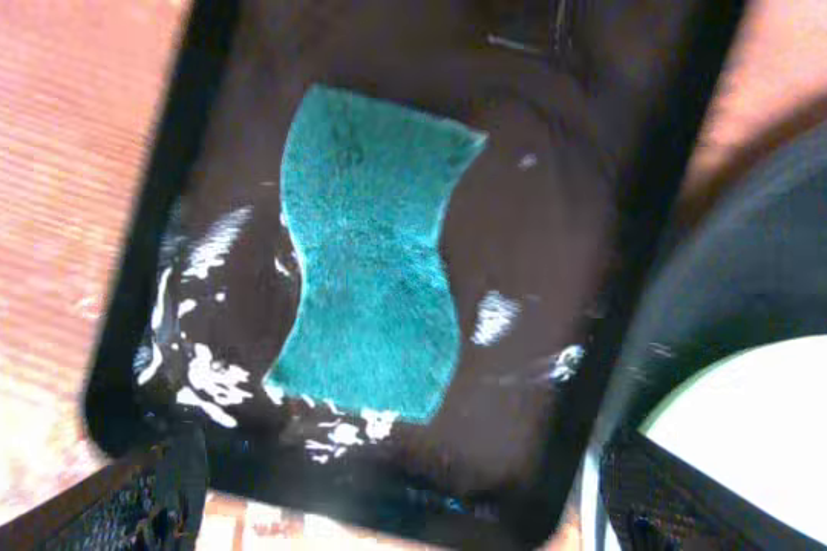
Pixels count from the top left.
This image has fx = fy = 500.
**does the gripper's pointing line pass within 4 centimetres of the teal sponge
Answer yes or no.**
yes

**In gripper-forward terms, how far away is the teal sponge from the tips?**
12.2 centimetres

